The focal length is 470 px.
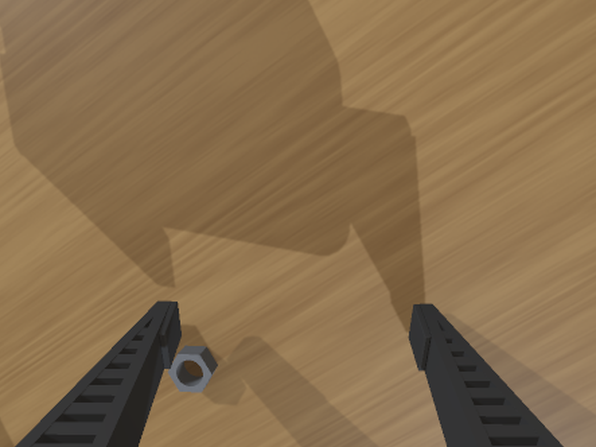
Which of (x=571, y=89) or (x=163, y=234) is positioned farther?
(x=163, y=234)

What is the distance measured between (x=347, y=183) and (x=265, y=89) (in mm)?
38

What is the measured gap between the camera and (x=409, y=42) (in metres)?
0.13

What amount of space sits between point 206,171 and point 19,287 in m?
0.08

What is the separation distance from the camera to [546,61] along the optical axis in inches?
5.09

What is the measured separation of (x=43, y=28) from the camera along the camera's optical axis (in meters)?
0.15

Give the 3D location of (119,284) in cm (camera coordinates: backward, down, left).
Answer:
(-15.9, 2.0, 6.0)

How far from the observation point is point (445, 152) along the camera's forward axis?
13.7cm

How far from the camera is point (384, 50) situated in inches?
5.32

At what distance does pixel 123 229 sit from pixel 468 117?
0.375 ft

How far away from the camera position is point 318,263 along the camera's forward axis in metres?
0.15

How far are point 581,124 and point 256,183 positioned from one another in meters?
0.10

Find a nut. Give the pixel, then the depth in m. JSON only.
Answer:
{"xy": [189, 379], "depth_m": 0.157}

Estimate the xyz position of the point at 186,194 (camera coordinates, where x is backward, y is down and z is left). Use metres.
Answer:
(-0.151, -0.009, 0.036)

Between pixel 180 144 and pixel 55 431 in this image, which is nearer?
pixel 55 431

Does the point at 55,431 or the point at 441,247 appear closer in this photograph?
the point at 55,431

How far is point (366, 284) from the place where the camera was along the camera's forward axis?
14.7 cm

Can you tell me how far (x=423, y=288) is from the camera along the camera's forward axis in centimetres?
14.4
